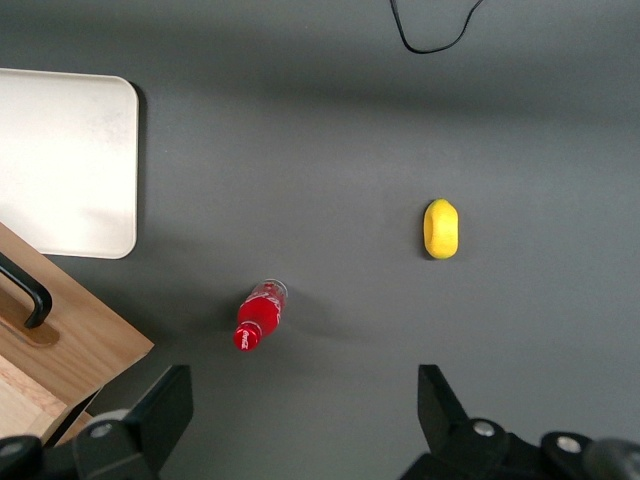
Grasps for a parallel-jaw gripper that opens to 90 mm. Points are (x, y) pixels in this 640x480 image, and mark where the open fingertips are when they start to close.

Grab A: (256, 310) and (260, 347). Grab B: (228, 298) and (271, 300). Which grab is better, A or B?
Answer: A

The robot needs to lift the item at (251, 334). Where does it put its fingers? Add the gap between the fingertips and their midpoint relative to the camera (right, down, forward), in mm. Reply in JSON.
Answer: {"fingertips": [[231, 319], [270, 340]], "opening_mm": 50, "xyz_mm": [-84, 103, 440]}

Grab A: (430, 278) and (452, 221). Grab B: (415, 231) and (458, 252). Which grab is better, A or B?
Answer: B

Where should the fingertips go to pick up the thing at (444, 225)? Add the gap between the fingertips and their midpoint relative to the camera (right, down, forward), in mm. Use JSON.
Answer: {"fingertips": [[412, 230], [464, 226]], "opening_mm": 77, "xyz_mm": [167, -17, 566]}

